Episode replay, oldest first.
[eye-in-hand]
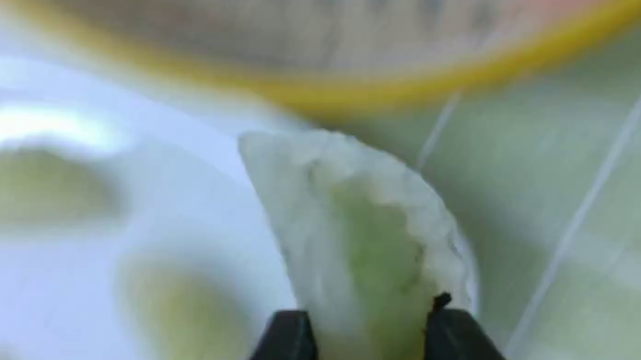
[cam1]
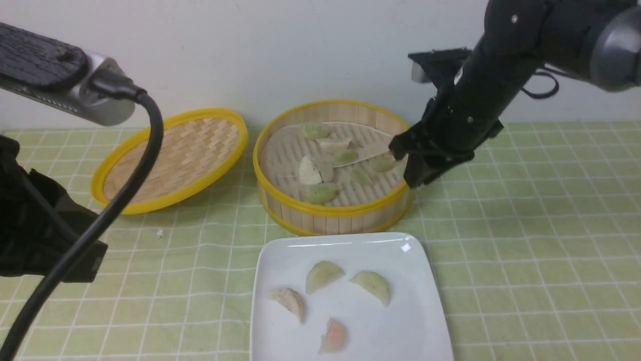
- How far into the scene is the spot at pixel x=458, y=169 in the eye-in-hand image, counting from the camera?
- That's 23.6 centimeters.
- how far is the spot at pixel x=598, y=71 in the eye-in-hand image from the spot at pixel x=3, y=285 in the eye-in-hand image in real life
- Approximately 19.0 centimeters.
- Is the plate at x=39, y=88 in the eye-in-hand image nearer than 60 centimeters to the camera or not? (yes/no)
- Yes
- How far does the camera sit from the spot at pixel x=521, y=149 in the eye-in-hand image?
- The camera is 23.1 centimeters from the spot at pixel x=521, y=149 in the eye-in-hand image.
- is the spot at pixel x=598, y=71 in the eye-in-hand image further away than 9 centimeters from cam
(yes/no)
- Yes
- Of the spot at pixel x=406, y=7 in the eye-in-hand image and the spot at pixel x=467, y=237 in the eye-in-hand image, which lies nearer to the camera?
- The spot at pixel x=406, y=7 in the eye-in-hand image is closer to the camera.
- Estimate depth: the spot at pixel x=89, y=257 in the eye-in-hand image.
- Close to 25.9 centimeters.
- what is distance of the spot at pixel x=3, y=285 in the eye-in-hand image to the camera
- 26.6 centimeters from the camera.
